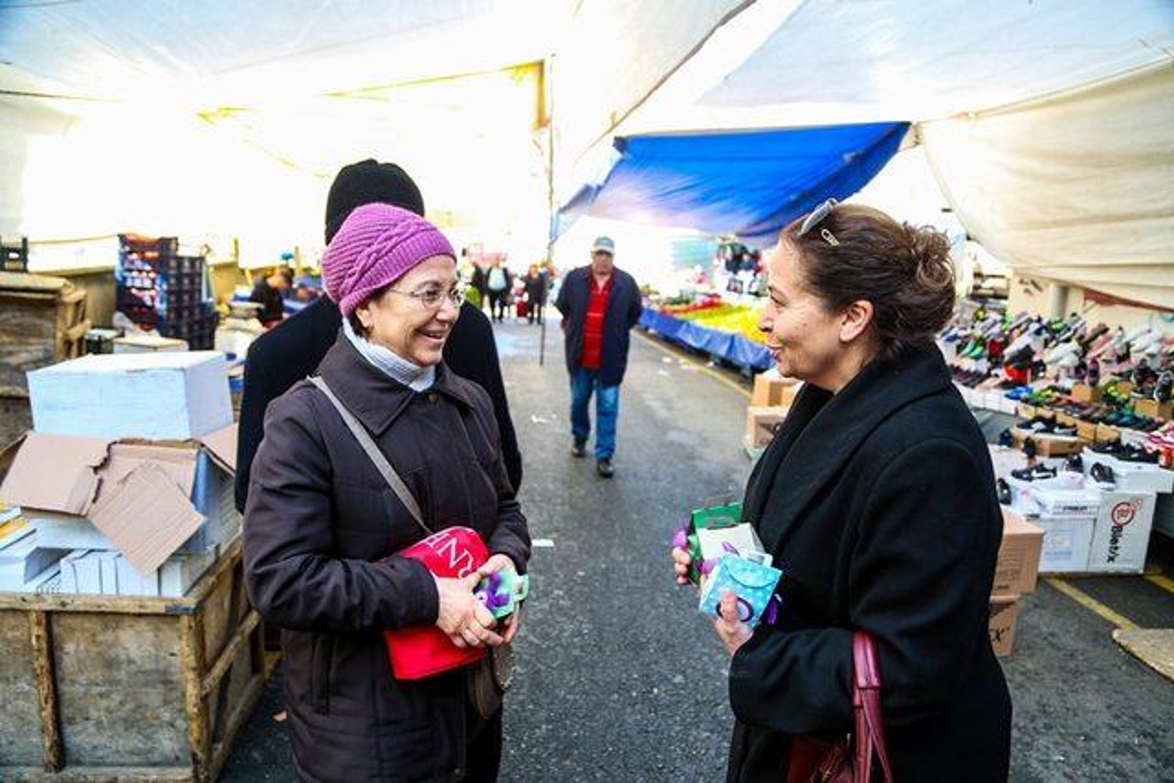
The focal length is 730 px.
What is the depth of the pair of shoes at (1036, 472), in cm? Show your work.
Endpoints: (1011, 476), (1057, 469)
Real size ≈ 30.3 cm
Apparent size = sqrt((1057 - 1011)^2 + (476 - 469)^2) = 47 px
Distance = focal length * real size / apparent size = 730 * 30.3 / 47 = 470.6 cm
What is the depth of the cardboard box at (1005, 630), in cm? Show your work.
Endpoints: (1007, 595), (1001, 658)
Real size ≈ 32.0 cm
Apparent size = sqrt((1007 - 1001)^2 + (658 - 595)^2) = 63 px
Distance = focal length * real size / apparent size = 730 * 32.0 / 63 = 370.8 cm
